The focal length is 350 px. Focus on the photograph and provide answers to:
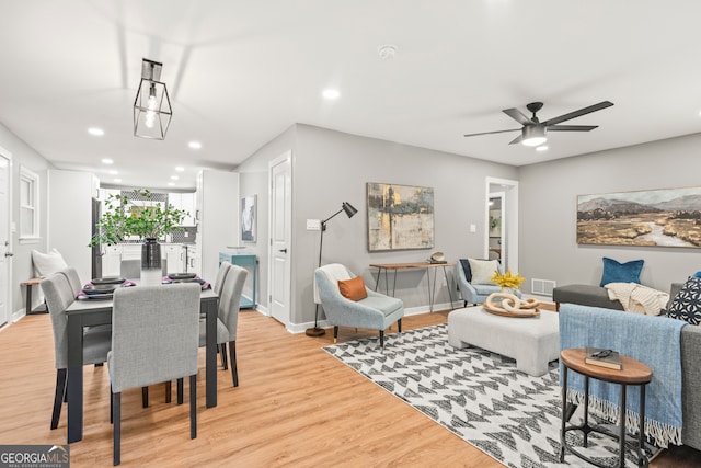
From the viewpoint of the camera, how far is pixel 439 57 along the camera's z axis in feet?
8.43

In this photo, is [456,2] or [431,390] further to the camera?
[431,390]

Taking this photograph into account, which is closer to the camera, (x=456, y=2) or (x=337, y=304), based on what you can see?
(x=456, y=2)

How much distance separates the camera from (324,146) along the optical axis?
4242mm

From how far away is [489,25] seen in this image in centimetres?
217

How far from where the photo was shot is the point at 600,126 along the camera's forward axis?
4117 mm

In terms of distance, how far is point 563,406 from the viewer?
74.4 inches

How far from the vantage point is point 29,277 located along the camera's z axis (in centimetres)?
497

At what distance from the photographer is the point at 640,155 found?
193 inches

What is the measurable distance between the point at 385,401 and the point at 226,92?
295 cm

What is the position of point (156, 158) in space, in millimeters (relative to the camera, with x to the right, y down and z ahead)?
(-3342, -1299, 5953)

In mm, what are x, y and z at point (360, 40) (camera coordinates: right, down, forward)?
(70, -1305, 2332)

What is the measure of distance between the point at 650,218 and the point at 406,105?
3932mm

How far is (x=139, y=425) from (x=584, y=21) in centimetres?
370

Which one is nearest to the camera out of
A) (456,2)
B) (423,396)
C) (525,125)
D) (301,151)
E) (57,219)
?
(456,2)

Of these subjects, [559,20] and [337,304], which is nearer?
[559,20]

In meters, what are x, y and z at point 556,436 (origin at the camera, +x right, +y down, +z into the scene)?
(1.21, 1.19, 2.03)

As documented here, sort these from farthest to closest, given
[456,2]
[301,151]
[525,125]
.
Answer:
[301,151] → [525,125] → [456,2]

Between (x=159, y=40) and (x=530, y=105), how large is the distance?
322 cm

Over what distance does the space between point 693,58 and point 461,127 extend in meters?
2.04

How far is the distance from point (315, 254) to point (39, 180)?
4939 millimetres

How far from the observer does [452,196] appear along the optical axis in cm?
552

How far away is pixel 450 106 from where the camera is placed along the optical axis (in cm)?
354
